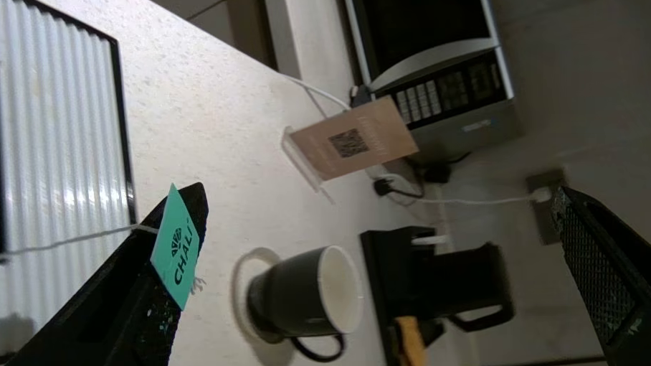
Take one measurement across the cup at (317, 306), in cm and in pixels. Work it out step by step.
True size ~ 12.1 cm
Edge pixels: (253, 325), (363, 293)
Size in pixels = sqrt((363 - 253)**2 + (325 - 293)**2) = 115 px
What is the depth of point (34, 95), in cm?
16.5
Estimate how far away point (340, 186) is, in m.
0.773
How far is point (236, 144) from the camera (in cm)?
53.6
